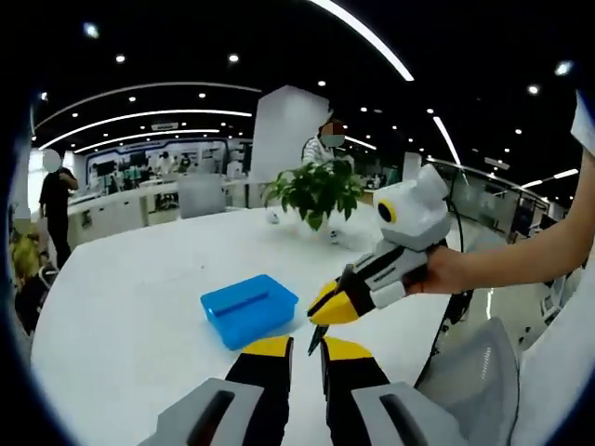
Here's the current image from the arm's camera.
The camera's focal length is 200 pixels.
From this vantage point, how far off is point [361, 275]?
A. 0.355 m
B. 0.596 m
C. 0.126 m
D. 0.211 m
D
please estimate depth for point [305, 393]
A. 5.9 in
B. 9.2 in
B
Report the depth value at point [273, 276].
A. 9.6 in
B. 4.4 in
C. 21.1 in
C
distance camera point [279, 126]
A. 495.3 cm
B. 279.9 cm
B
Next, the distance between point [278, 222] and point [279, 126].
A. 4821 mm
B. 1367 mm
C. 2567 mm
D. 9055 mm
C
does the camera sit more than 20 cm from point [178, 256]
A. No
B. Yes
B
